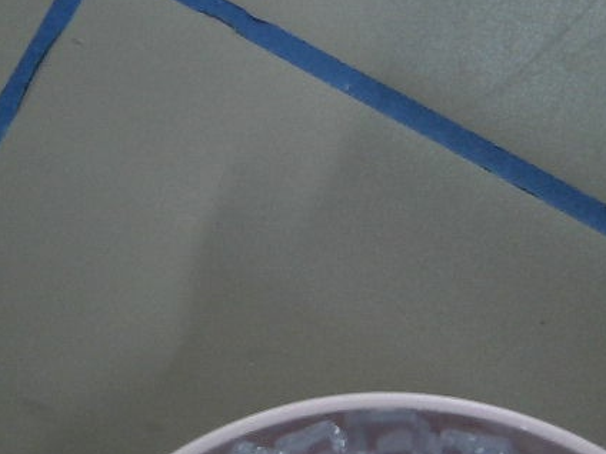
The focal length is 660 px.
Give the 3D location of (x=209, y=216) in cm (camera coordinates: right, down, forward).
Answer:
(-3.6, -0.4, 25.8)

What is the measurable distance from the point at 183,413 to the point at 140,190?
8.9 centimetres

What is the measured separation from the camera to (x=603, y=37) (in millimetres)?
255

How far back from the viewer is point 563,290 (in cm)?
25.0

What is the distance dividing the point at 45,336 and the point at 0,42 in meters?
0.119

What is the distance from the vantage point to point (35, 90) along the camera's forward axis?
10.40 inches

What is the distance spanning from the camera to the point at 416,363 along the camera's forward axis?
25.0cm

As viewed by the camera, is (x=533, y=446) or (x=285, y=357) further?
(x=285, y=357)

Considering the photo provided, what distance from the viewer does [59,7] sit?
26.6 cm

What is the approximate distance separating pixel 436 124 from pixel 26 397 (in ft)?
0.631

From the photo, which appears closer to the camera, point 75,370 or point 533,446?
point 533,446

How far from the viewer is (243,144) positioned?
0.849 feet

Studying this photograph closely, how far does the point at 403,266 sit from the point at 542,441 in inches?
4.21

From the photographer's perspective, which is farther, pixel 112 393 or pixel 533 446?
pixel 112 393

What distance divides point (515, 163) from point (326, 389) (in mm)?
112

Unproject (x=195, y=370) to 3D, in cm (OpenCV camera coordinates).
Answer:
(-4.2, 5.6, 25.4)

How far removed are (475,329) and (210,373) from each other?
103mm

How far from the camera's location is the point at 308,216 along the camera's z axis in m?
0.256

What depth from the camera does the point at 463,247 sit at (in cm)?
25.2

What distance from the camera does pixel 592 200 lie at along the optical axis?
25.1cm

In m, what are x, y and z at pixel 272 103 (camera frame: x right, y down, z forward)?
(-0.012, -0.048, 0.259)
